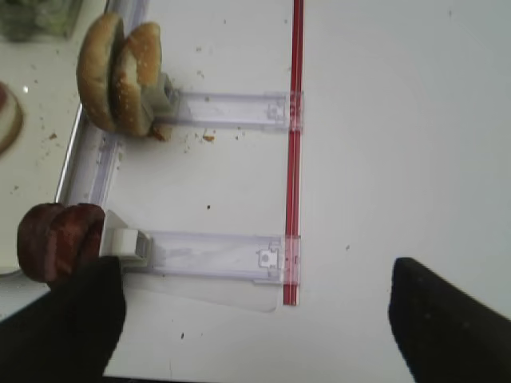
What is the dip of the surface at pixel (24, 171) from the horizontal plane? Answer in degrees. 1
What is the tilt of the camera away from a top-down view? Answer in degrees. 20
